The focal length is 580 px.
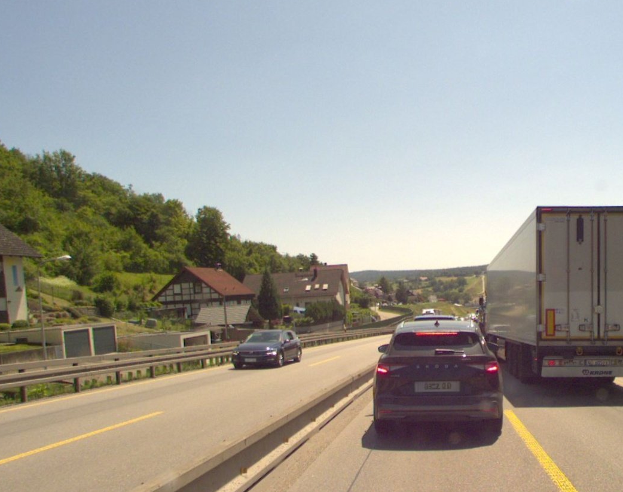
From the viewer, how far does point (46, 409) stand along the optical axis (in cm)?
1301

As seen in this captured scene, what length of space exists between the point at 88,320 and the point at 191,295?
25260 mm

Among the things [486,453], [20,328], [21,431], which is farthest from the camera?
[20,328]

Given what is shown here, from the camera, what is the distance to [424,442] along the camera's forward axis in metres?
7.08

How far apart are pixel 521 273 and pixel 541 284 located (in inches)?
104

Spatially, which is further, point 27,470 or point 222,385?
point 222,385

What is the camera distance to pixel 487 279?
24.3m

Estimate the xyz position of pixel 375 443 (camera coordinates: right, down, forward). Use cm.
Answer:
(84, 248, 713)

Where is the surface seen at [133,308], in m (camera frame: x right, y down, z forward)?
(-20.09, 7.75, 74.78)

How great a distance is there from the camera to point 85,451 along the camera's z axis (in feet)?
26.5

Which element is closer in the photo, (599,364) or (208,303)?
(599,364)

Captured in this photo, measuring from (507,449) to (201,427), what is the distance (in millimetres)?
5052

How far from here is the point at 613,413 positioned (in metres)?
8.50

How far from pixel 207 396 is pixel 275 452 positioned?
25.5 ft

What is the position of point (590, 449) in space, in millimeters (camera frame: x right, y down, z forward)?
(3309, 2356, 6140)

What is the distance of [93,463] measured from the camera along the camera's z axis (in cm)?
730

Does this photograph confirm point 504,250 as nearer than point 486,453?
No

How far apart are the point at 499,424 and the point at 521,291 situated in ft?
23.5

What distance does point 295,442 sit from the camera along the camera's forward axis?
7.28 m

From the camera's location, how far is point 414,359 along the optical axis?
23.5 ft

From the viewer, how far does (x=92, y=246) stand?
284 ft

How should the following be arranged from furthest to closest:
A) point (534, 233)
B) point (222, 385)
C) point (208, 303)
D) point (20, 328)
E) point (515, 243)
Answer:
point (208, 303)
point (20, 328)
point (222, 385)
point (515, 243)
point (534, 233)

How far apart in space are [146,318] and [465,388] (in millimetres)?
70845
